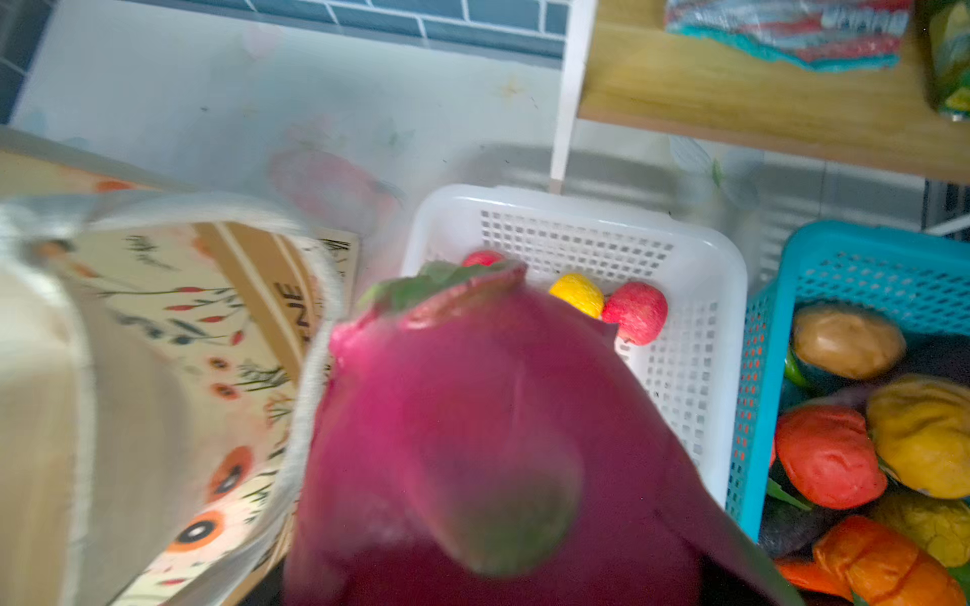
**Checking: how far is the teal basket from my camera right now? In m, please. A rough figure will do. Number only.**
0.28

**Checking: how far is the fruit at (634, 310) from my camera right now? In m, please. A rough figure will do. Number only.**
0.31

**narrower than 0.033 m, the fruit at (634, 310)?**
no

